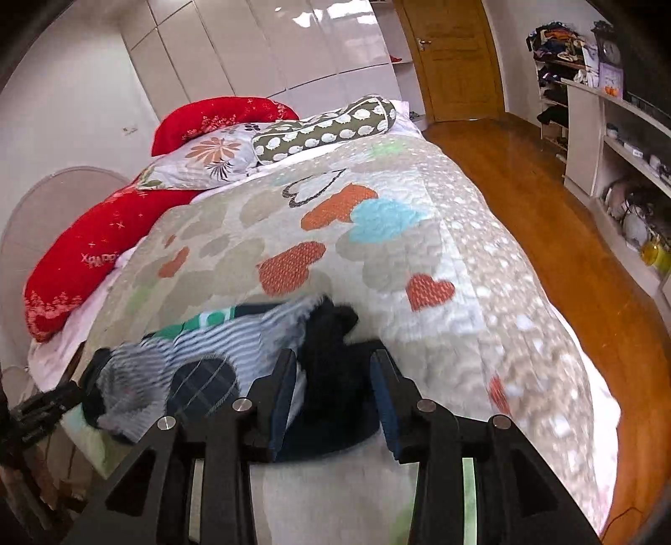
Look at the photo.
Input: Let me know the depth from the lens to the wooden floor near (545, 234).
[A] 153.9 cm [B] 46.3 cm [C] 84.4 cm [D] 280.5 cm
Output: C
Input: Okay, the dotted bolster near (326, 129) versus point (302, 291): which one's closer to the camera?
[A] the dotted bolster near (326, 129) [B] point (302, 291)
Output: B
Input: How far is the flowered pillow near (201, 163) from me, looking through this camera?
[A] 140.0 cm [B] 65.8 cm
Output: B
